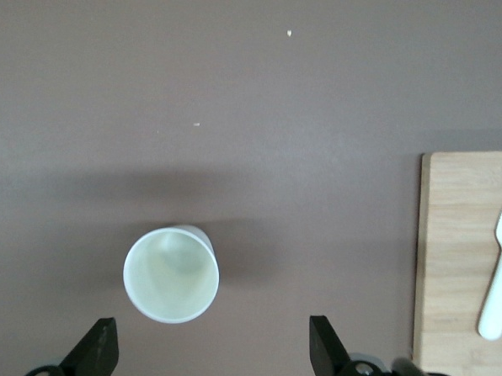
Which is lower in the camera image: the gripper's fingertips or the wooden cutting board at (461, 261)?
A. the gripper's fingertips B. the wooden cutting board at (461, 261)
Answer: A.
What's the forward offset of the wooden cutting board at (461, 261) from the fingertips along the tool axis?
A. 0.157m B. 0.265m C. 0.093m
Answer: A.
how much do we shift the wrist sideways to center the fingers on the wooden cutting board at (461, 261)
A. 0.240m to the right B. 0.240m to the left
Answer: A.
